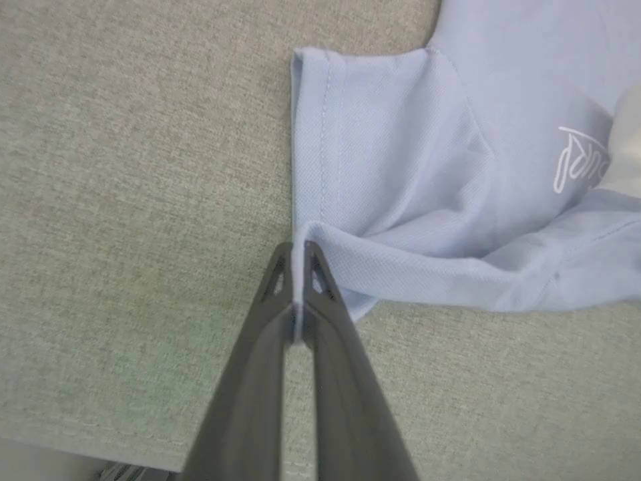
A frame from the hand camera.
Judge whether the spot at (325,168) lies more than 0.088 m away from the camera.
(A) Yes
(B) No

A

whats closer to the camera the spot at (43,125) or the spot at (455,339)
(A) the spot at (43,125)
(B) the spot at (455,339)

A

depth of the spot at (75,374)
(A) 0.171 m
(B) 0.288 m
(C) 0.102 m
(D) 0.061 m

C

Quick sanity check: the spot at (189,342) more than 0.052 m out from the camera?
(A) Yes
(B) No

A

